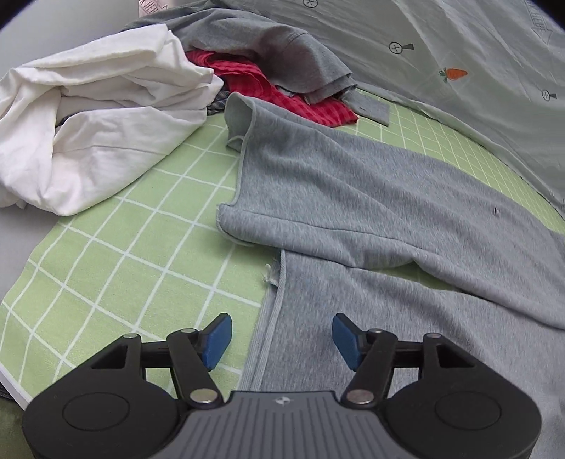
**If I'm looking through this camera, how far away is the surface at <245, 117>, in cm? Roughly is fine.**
24 cm

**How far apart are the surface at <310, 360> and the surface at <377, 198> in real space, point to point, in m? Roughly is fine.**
0.16 m

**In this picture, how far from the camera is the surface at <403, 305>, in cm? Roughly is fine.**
18 cm

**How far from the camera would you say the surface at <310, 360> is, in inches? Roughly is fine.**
6 in

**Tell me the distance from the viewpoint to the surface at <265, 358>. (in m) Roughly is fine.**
0.14 m

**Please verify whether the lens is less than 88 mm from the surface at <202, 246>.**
No

